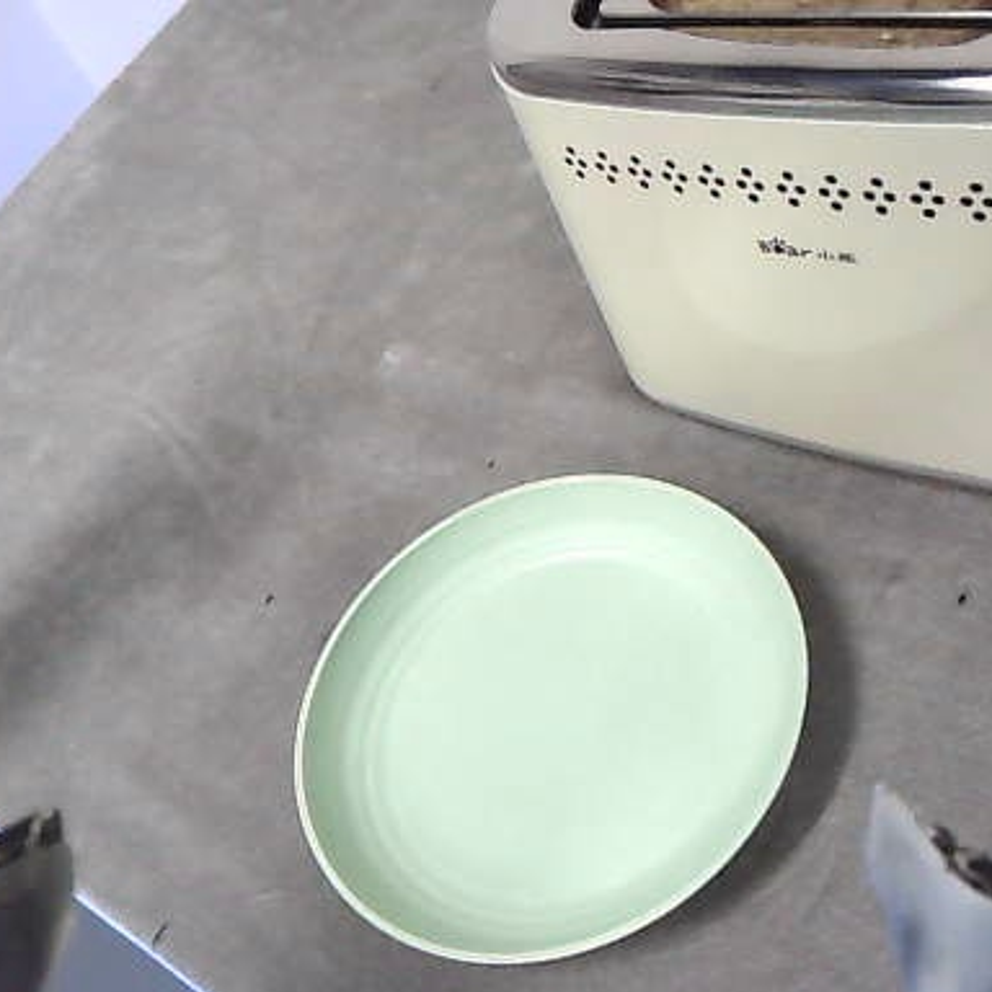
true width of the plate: 20 centimetres
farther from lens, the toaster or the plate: the plate
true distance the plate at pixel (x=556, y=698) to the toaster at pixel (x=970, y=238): 21 centimetres
